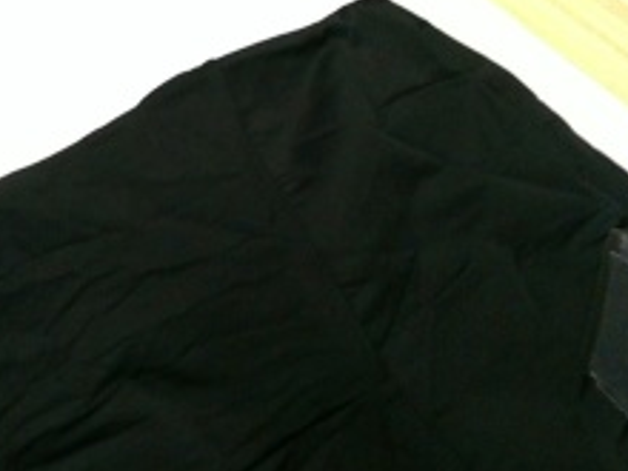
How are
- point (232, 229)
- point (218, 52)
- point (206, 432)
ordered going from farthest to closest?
point (218, 52) > point (232, 229) > point (206, 432)

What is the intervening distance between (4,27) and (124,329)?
0.193 metres

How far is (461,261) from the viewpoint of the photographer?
0.249 metres

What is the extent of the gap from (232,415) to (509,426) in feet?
0.297

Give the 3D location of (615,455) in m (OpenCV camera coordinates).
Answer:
(0.092, 0.068, 0.214)

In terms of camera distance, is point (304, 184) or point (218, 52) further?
point (218, 52)

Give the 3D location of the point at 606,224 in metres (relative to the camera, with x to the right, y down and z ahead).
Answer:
(0.109, -0.005, 0.255)

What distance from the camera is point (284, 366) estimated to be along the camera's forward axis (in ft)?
0.733

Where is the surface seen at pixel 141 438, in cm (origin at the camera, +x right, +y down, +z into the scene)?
(-6.0, 7.0, 21.3)

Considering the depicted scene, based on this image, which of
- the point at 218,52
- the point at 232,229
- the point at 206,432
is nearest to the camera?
the point at 206,432

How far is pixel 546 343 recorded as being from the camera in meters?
0.234

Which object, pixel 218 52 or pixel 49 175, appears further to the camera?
pixel 218 52

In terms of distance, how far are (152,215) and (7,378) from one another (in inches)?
3.34

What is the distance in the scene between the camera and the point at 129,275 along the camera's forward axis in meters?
0.242

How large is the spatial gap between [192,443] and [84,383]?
47mm

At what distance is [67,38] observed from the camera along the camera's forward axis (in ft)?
1.004

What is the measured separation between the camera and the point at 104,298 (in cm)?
23.8

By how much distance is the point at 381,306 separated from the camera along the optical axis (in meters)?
0.235

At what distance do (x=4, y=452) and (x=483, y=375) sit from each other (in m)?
0.169

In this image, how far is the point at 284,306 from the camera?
9.27 inches

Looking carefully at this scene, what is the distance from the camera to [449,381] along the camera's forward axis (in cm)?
22.3

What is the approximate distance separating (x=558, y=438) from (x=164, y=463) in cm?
12.8

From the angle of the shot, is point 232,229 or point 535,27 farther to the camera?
point 535,27
